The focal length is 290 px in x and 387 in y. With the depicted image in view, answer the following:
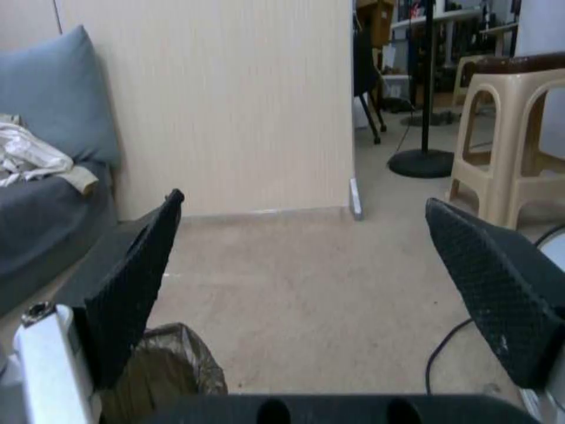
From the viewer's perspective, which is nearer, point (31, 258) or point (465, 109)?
point (31, 258)

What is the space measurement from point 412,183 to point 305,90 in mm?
704

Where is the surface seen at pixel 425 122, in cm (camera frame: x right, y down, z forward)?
(83.5, -39.5, 168.6)

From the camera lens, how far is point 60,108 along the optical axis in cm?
122.4

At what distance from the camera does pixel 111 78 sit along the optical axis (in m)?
1.320

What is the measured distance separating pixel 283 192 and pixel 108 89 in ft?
2.935

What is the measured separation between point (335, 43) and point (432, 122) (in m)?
1.883

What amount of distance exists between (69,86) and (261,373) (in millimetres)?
1221

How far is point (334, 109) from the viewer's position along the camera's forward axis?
1.257 metres

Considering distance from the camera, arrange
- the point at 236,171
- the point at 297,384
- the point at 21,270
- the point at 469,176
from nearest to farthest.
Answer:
the point at 297,384 → the point at 21,270 → the point at 469,176 → the point at 236,171

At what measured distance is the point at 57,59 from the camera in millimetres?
1183

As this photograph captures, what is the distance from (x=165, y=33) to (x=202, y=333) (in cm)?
99.0

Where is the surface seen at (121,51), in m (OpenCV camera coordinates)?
(-0.727, -0.540, 1.284)

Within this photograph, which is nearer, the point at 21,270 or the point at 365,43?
the point at 21,270

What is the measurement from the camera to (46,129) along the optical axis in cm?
123.3

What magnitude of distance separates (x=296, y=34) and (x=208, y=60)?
390mm

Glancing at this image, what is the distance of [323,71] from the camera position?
1221 millimetres

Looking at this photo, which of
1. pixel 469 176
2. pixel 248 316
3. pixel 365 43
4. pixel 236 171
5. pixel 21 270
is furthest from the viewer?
pixel 365 43

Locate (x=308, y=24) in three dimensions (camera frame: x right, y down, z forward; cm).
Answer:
(10.2, -57.8, 118.0)

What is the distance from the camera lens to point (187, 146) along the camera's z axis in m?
1.368

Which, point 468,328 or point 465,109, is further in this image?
point 465,109

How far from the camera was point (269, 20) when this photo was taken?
119.2 cm

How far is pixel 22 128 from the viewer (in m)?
1.173
